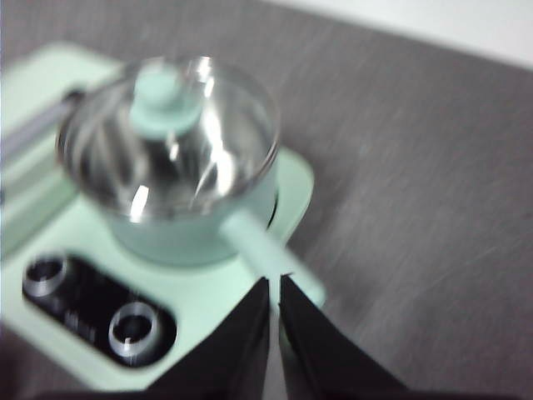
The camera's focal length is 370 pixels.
Is the steamer at [201, 226] left or right of the robot hand? Tell me briefly.
Answer: The steamer at [201, 226]? left.
how far ahead along the gripper direction is the steamer at [201, 226]
[m] Tell me briefly.
Answer: 0.124 meters ahead.
